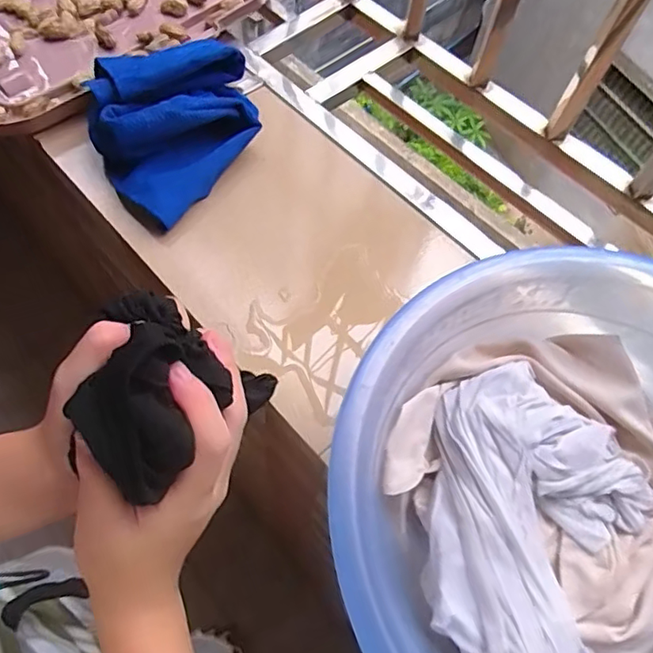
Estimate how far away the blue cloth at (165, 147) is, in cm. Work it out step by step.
Edge pixels: (167, 47), (167, 232)
Physical size ≈ 17.9 cm
Size in pixels = 232 − 47 = 185 px
Focal length ≈ 570 px
Distance from the camera = focal length × physical size / size in pixels = 570 × 17.9 / 185 = 55.2 cm
